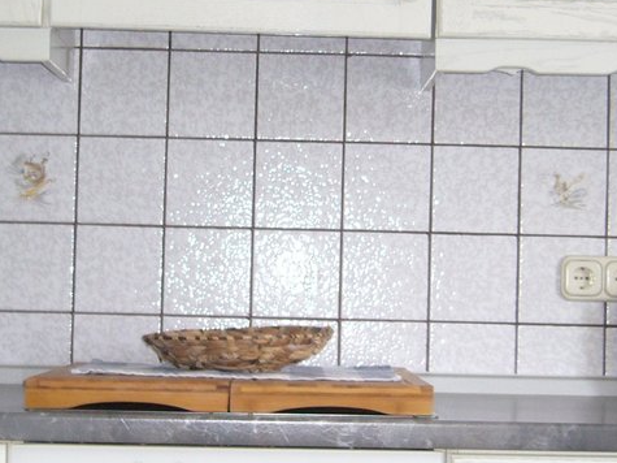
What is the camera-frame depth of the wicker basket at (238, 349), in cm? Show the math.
Opposite edges: (144, 341), (329, 341)
True size across the line of sight ≈ 29.1 cm
Apparent size = 329 − 144 = 185 px
Focal length ≈ 1570 px
Distance from the camera = focal length × true size / apparent size = 1570 × 29.1 / 185 = 247.0 cm
